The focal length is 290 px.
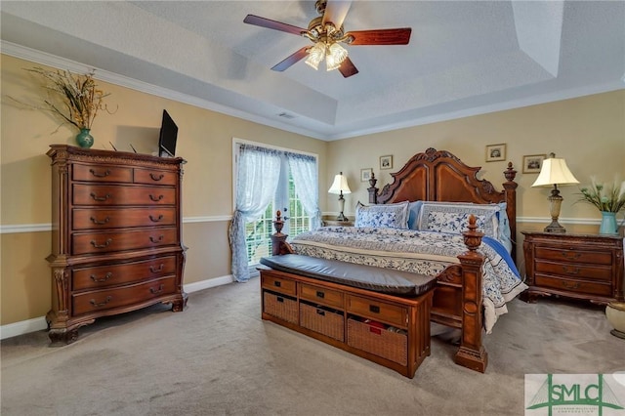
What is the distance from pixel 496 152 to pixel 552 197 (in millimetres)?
956

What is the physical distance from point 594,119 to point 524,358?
10.3 feet

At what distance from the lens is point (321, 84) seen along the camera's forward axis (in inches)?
164

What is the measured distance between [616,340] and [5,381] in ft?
15.3

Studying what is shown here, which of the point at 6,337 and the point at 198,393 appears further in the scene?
the point at 6,337

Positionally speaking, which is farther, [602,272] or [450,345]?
[602,272]

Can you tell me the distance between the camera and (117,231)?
2723mm

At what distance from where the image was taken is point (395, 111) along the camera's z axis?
434cm

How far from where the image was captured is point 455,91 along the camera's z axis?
3789mm

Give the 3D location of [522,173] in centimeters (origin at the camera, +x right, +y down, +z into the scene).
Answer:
(286, -47, 390)

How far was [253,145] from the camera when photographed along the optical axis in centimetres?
453

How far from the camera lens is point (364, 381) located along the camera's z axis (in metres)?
1.91

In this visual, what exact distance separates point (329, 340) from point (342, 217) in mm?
3201

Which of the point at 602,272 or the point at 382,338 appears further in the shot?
the point at 602,272

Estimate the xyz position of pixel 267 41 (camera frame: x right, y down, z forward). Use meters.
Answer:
(-0.49, -1.81, 3.13)

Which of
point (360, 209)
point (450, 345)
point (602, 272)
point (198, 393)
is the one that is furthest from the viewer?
point (360, 209)

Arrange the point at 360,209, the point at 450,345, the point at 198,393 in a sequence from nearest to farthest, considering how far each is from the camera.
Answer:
1. the point at 198,393
2. the point at 450,345
3. the point at 360,209

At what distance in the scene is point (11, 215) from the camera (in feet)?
8.45

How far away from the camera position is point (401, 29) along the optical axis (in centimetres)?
221

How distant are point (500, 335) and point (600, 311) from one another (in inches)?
59.5

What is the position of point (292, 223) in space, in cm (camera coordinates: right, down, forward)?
(-37, 28, 530)

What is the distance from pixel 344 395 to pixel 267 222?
133 inches

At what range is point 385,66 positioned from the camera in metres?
3.70
